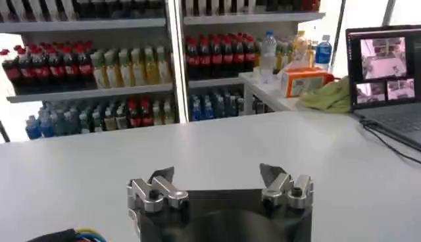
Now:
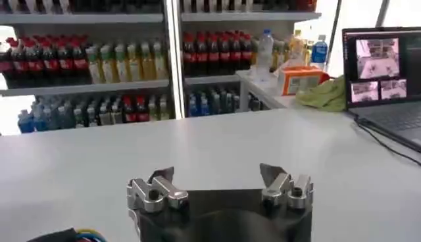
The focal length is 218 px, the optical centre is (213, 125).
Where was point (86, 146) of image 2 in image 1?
[88, 152]
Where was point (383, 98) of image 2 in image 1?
[390, 99]
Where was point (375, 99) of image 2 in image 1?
[382, 100]
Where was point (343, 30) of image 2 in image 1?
[347, 30]
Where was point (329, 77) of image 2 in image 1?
[333, 78]
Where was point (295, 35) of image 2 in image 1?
[299, 35]
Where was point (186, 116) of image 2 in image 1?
[190, 120]
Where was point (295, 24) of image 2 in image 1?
[299, 24]
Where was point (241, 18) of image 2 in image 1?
[243, 20]
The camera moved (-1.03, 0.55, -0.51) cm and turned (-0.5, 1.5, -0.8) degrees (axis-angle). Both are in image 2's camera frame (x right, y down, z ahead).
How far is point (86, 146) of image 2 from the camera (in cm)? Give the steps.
Same point in image 1: (88, 152)
Lens distortion: small
Without the rotation = (88, 152) rotated by (0.5, -1.5, 0.8) degrees = (80, 149)
Disparity in x = 80 - 86 = -6 px, too small to triangulate
Depth by eye ≈ 49.7 cm
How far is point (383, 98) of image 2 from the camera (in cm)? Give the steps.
Same point in image 1: (390, 99)
Lens distortion: small
Without the rotation = (390, 99) rotated by (0.5, -1.5, 0.8) degrees = (381, 100)
Disparity in x = 381 - 383 = -2 px, too small to triangulate
Depth by eye ≈ 67.9 cm
